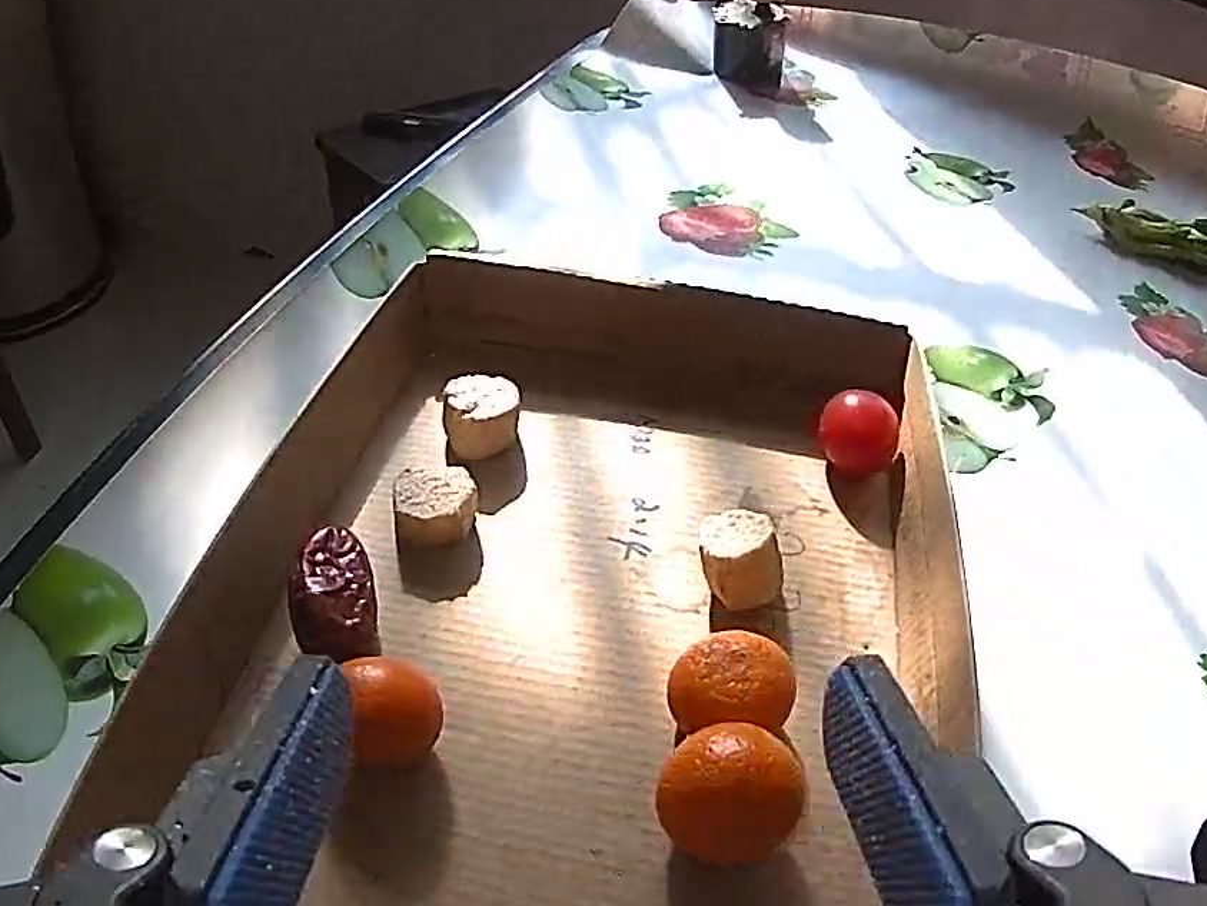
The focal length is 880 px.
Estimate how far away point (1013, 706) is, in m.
0.242
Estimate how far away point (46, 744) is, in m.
0.211
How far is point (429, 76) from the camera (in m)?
1.490
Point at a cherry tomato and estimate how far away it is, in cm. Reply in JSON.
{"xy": [861, 421], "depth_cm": 30.2}
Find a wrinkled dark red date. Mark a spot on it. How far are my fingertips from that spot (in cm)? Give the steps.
Where the fingertips would meet: at (589, 667), depth ≈ 13.1 cm
Wrinkled dark red date: at (328, 601), depth ≈ 23.4 cm
Forward = object depth - fingertip depth = 23.4 - 13.1 = 10.3 cm
Right of the fingertips ≈ -7.3 cm
Down from the fingertips ≈ 1.1 cm
Total distance = sqrt(forward^2 + right^2 + down^2) = sqrt(10.3^2 + (-7.3)^2 + 1.1^2) = 12.7 cm
